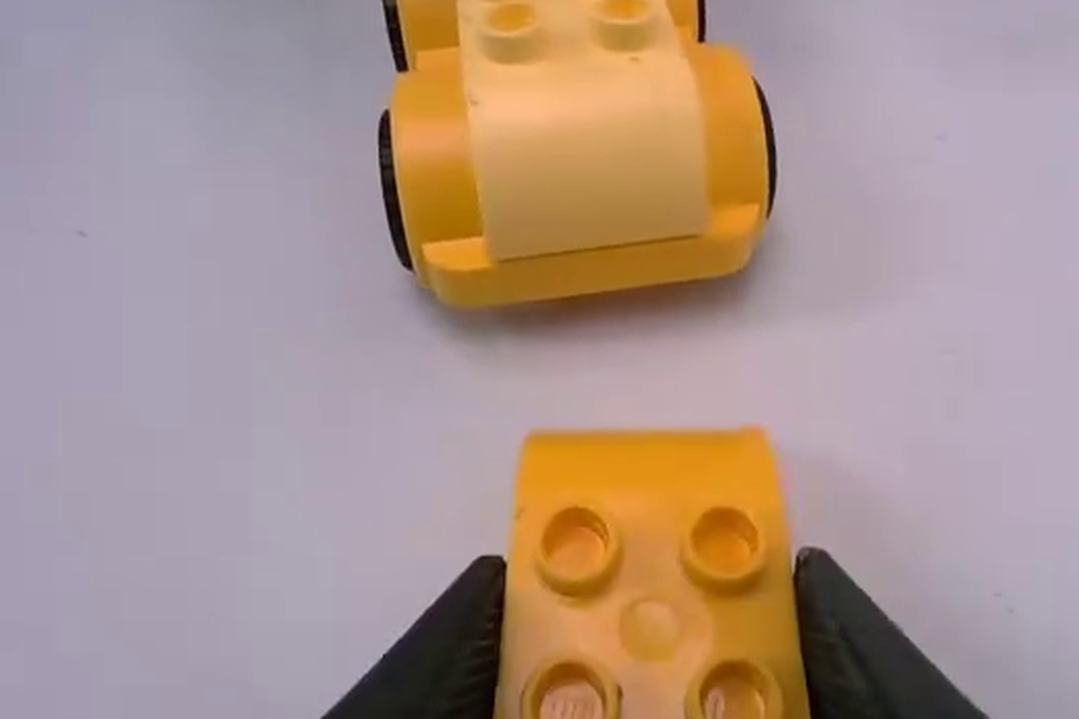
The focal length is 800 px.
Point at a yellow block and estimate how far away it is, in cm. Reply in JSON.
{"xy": [650, 671], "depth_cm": 8.1}
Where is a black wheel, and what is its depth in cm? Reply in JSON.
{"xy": [383, 131], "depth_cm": 12.2}
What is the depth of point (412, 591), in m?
0.108
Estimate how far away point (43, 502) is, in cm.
11.4
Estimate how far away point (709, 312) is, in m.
0.138
